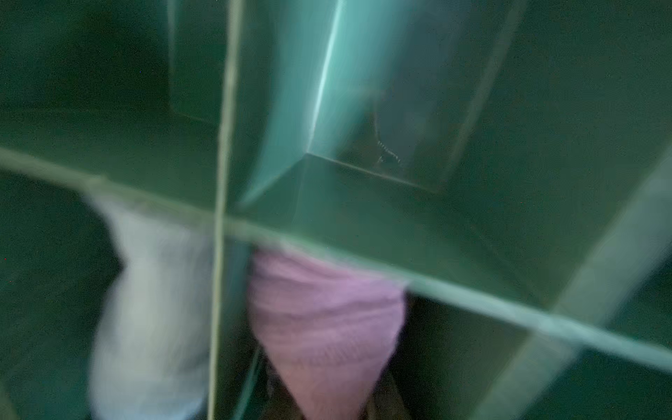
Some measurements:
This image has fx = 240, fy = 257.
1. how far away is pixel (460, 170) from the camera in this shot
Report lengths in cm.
Close to 9.1 centimetres.
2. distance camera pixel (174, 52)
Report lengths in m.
It's roughly 0.091 metres from the lens.
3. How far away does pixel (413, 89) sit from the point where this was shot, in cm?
The depth is 8.7 centimetres.
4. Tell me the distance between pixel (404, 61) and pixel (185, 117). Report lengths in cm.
~8.9 centimetres
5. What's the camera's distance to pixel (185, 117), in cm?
9.6 centimetres.
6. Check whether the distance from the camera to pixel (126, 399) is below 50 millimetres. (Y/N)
N
